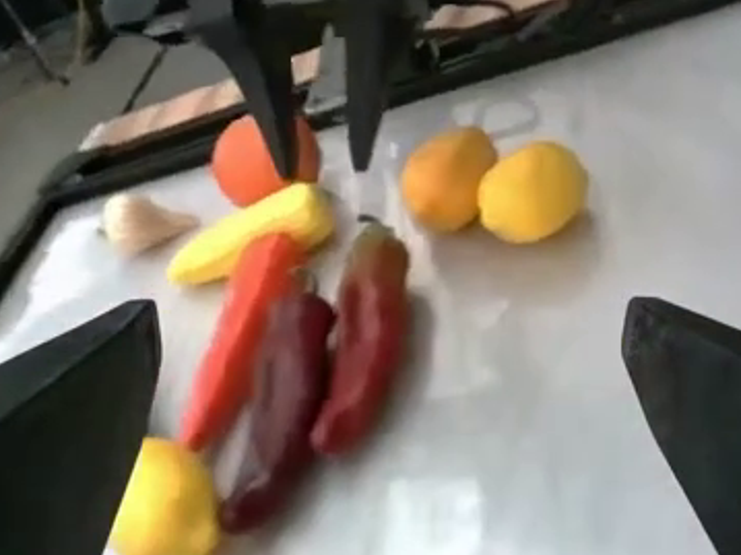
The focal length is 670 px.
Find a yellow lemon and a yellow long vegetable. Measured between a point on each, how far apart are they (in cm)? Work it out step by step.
Yellow lemon: pixel (533, 186), depth: about 34.0 cm
Yellow long vegetable: pixel (294, 211), depth: about 42.0 cm
Gap across the image: about 12.6 cm
Depth gap = 42.0 - 34.0 = 8.0 cm
Straight-line distance = sqrt(gap across the image^2 + depth gap^2) = sqrt(12.6^2 + 8.0^2) = 14.9 cm
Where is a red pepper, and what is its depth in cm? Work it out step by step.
Position in the image: (372, 296)
Edges: (339, 334), (404, 347)
Span in pixels = sqrt((404 - 339)^2 + (347 - 334)^2) = 66 px
Real span: about 3.2 cm
Distance from the camera = focal length * real span / span in pixels = 670 * 3.2 / 66 = 32.5 cm
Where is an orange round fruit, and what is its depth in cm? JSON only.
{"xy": [248, 178], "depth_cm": 45.6}
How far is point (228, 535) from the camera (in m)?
0.30
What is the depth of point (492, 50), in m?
0.52
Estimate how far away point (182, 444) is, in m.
0.33
